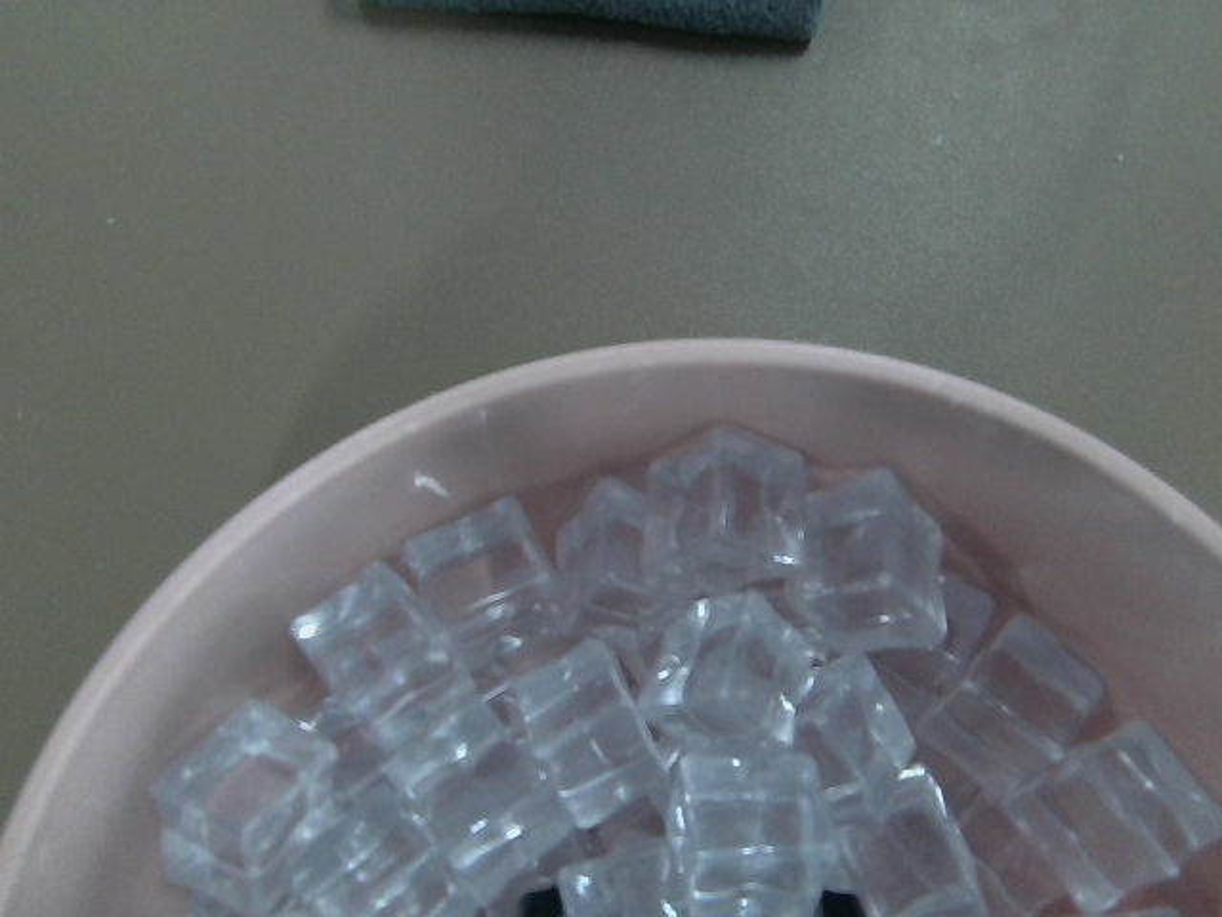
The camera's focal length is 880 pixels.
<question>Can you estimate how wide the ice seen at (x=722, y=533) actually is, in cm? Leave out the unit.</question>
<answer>2.6</answer>
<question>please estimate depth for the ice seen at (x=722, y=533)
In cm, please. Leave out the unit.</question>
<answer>15.3</answer>
